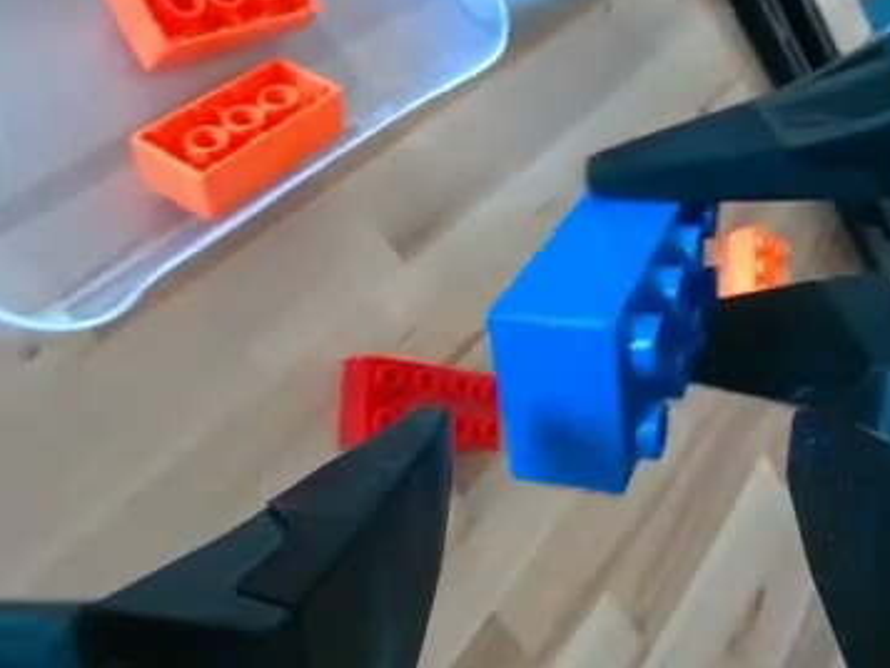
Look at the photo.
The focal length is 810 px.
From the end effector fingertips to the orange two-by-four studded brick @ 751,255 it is 0.390 m.
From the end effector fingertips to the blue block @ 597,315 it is 0.030 m.
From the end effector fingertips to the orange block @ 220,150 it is 0.208 m.
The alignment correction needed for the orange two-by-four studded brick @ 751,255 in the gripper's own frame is 0.102 m right and 0.079 m down.
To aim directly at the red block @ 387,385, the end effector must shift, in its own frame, down.
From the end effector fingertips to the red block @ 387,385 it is 0.209 m.
